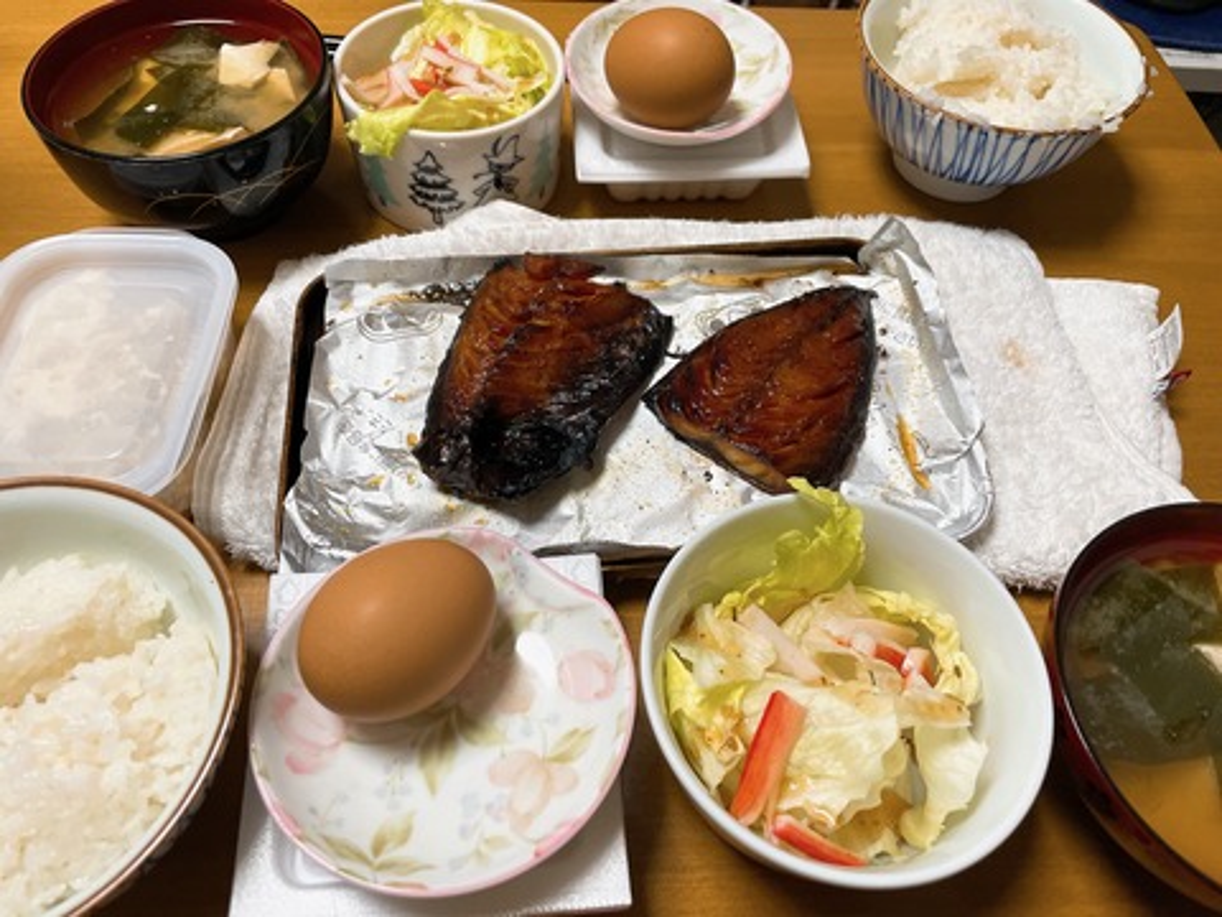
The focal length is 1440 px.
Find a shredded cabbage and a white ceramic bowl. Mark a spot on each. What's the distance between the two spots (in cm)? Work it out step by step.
Shredded cabbage: at (843, 689), depth: about 40.6 cm
White ceramic bowl: at (899, 571), depth: about 43.0 cm
Gap across the image: about 3.7 cm
Depth gap = 43.0 - 40.6 = 2.4 cm
Straight-line distance = sqrt(gap across the image^2 + depth gap^2) = sqrt(3.7^2 + 2.4^2) = 4.4 cm
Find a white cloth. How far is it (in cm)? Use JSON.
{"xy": [989, 304], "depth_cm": 54.2}
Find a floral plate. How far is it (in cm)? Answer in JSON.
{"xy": [459, 747], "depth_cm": 41.6}
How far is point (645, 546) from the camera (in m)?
0.458
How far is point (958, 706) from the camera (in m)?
0.402
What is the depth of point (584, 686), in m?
0.421
